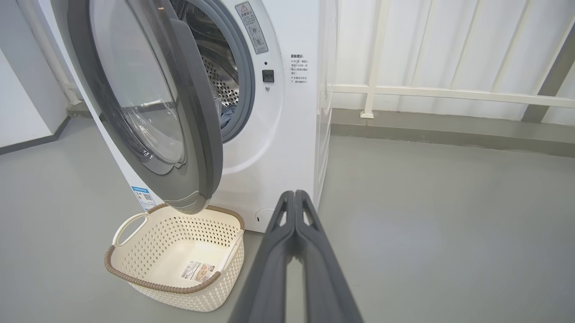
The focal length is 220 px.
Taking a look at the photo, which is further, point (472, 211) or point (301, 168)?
point (472, 211)

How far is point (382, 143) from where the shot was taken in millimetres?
1046

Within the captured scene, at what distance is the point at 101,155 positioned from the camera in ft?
3.588

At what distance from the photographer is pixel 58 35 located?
41.7 cm

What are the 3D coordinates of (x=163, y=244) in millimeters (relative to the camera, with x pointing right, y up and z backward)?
(-328, -232, -586)

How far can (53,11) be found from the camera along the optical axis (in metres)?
0.378

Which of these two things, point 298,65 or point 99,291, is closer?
point 298,65

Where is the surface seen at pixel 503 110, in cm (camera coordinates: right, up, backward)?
(107.7, 23.8, -102.9)

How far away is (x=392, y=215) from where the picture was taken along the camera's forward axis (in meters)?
0.663

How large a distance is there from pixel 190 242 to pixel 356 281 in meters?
0.449

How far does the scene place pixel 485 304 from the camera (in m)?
0.434

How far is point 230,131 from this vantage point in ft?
1.538

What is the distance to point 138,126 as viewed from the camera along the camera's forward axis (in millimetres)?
469

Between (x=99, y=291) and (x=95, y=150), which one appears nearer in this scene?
(x=99, y=291)

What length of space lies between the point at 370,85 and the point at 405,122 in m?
0.258

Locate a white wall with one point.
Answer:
(26, 89)

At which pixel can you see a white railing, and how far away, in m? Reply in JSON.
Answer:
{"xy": [448, 91], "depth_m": 0.968}

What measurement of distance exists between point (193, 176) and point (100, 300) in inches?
19.26

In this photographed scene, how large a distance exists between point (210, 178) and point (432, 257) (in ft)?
1.907
